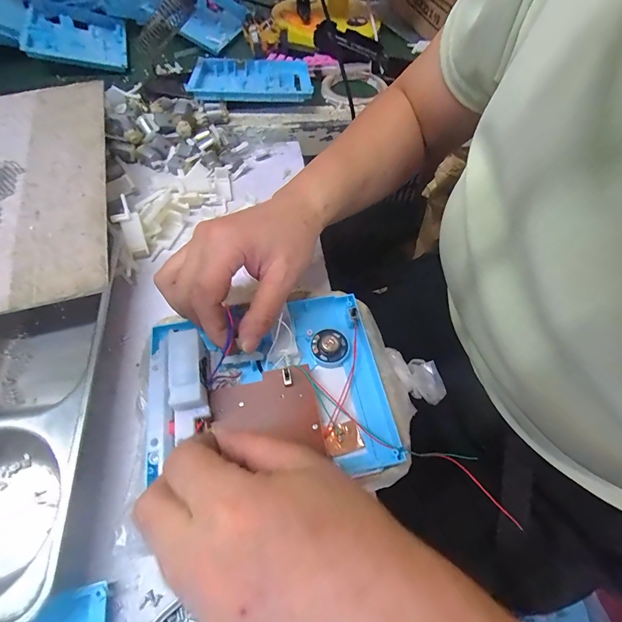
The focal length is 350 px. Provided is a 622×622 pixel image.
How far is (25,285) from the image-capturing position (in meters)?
0.279

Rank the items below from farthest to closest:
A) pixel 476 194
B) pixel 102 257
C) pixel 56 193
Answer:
pixel 56 193 → pixel 102 257 → pixel 476 194

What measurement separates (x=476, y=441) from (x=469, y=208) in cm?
20.7

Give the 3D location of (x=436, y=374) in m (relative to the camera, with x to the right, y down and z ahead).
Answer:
(0.091, 0.046, 0.253)

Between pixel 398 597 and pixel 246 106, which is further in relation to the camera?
pixel 246 106

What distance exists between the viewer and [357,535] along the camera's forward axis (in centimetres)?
14.1

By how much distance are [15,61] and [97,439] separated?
59.6 centimetres

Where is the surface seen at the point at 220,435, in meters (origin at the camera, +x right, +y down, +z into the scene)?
(-0.051, 0.070, 0.195)

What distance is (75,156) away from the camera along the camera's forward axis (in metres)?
0.343

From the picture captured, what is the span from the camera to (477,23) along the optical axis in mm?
241

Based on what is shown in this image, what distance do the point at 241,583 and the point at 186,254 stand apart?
0.189 metres

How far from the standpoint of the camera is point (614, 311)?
0.166 metres

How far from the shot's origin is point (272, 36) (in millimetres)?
555

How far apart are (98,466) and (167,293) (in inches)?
5.43

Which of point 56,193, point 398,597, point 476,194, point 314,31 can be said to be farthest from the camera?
point 314,31

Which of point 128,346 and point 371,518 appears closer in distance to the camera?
point 371,518

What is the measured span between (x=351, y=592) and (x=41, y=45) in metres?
0.722

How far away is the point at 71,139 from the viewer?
1.171 feet

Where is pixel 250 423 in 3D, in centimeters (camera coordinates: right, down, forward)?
(-4.1, 7.7, 23.9)

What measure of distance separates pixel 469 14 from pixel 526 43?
82 mm

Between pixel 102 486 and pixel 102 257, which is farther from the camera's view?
pixel 102 257

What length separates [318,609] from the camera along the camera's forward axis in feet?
0.435

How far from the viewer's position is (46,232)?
29.8 cm
